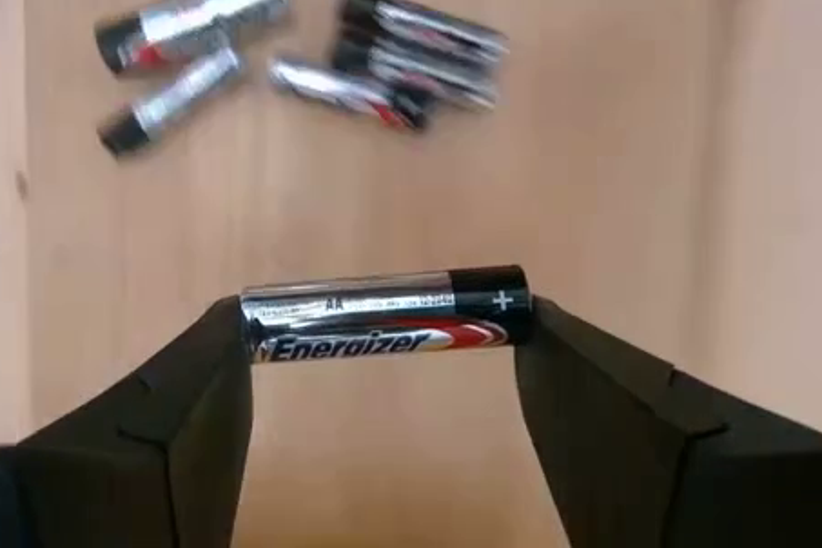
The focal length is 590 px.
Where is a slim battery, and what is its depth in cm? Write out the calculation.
Position in the image: (398, 104)
Edges: (268, 75), (427, 113)
Apparent span = √((427 − 268)² + (113 − 75)²) = 163 px
Actual span ≈ 4.2 cm
Depth = focal length × actual span / apparent span = 590 × 4.2 / 163 = 15.2 cm
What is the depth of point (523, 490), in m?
0.168
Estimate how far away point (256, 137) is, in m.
0.160
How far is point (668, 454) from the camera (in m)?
0.064
